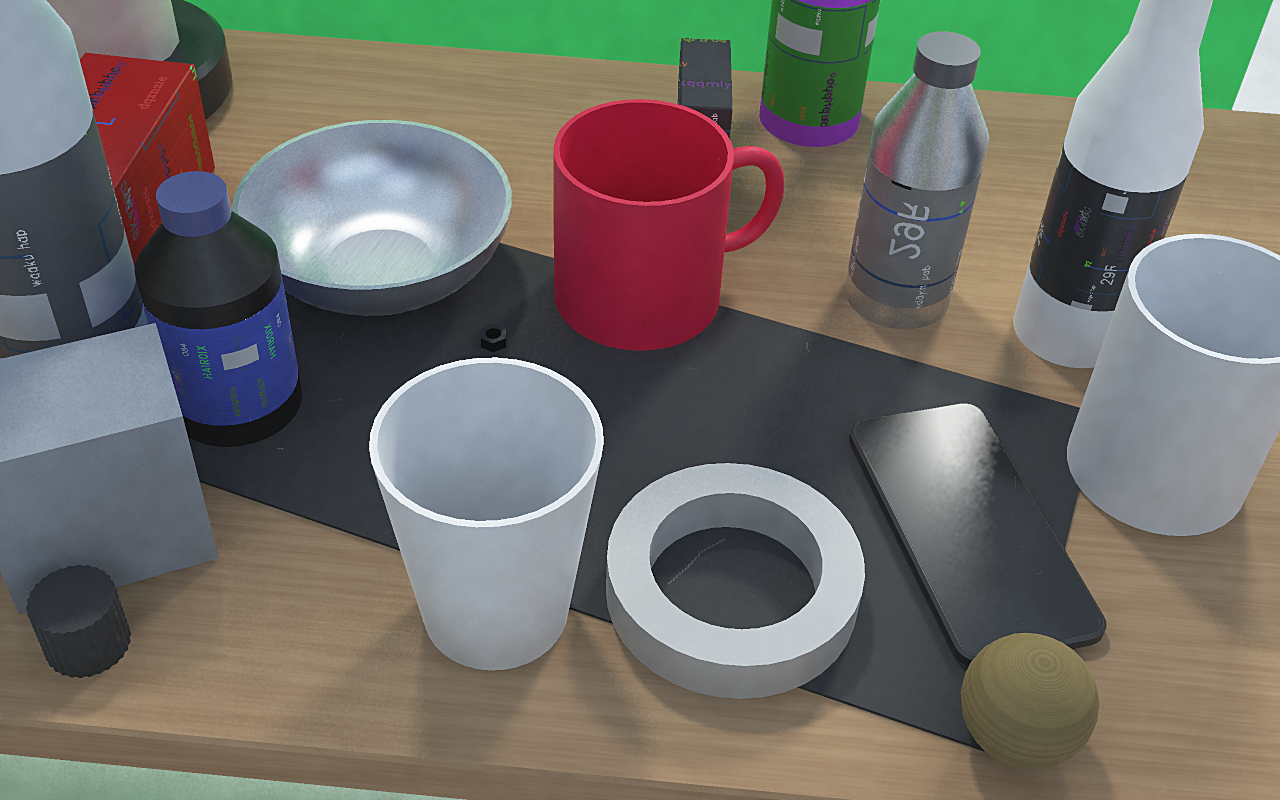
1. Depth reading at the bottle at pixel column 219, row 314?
roughly 659 millimetres
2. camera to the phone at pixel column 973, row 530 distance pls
roughly 687 millimetres
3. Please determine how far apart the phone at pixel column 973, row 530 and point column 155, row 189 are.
roughly 460 millimetres
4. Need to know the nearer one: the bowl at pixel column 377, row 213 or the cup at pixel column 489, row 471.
the cup
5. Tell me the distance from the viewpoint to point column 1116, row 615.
roughly 667 millimetres
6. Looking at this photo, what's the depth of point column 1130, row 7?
roughly 1114 millimetres
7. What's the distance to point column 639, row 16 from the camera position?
roughly 1156 millimetres
